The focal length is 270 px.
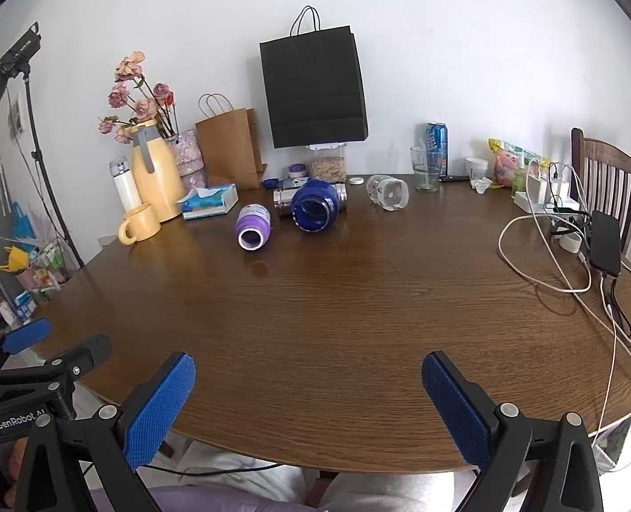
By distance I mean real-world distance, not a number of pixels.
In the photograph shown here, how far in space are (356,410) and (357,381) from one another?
3.3cm

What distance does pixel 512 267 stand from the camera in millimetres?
347

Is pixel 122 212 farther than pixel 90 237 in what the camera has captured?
No

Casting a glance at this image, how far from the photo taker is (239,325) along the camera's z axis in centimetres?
32.6

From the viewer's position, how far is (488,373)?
0.215 m

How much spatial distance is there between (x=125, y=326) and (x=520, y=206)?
0.854 m

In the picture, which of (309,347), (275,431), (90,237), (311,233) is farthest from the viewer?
(90,237)

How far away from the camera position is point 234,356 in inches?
11.13

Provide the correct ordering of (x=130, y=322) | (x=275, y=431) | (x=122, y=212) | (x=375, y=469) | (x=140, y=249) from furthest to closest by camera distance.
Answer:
(x=122, y=212)
(x=140, y=249)
(x=130, y=322)
(x=275, y=431)
(x=375, y=469)

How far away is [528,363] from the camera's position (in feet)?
0.683

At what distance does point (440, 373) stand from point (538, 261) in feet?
1.381

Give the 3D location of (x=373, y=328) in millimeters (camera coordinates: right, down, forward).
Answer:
(65, 81, 296)

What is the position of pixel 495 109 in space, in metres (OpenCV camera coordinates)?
(0.551, -0.459, 0.618)

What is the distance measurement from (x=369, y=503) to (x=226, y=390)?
0.713 feet

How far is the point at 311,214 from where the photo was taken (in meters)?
0.487

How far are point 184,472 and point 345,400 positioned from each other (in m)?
0.262

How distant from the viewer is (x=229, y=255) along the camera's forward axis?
1.595ft

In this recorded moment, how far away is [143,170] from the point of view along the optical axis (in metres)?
0.631

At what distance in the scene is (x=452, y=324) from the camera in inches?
11.04

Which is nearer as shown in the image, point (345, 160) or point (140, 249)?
point (140, 249)

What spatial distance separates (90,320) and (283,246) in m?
0.394

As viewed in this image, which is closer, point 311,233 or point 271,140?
point 311,233

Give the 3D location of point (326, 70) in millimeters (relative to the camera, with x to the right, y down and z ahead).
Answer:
(29, -475, 581)
